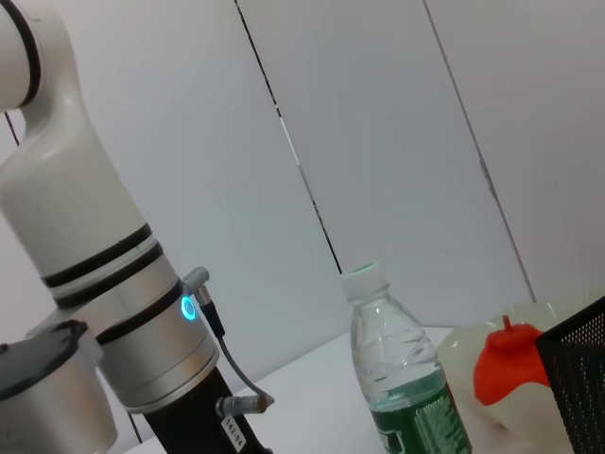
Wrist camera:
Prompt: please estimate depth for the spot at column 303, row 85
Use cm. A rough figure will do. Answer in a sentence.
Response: The camera is separated from the spot at column 303, row 85 by 90 centimeters.

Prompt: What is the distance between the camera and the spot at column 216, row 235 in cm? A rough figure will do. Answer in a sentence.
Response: The range from the camera to the spot at column 216, row 235 is 92 centimeters.

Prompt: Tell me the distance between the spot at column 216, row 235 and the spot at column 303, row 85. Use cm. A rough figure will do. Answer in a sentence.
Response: A straight line from the spot at column 216, row 235 to the spot at column 303, row 85 would be 27 centimeters long.

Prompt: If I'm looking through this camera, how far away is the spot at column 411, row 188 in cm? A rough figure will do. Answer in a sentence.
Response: Judging by eye, the spot at column 411, row 188 is 76 centimeters from the camera.

